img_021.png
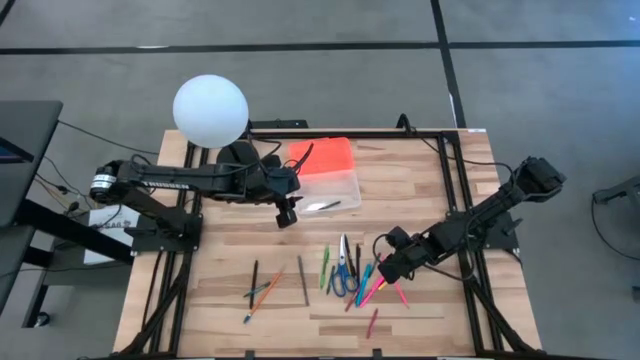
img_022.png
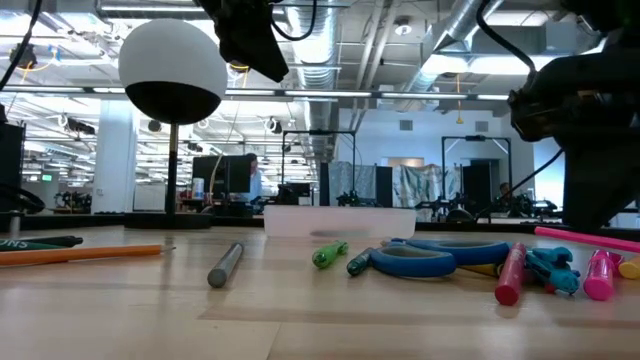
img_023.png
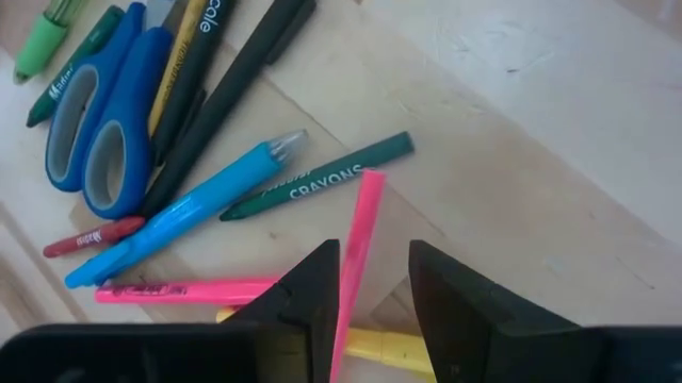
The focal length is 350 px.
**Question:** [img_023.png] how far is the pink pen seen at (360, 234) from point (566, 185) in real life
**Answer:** 6.9 cm

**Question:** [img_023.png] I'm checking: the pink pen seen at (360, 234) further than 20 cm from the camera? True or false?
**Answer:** False

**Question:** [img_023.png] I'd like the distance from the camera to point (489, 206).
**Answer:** 11.8 cm

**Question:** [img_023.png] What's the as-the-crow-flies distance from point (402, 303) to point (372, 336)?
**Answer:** 1.7 cm

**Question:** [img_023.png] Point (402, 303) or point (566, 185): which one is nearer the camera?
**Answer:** Point (566, 185)

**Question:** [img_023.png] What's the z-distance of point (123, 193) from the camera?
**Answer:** 15.5 cm

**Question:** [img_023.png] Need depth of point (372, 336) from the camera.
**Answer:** 13.1 cm

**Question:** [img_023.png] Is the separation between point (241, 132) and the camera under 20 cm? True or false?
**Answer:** True

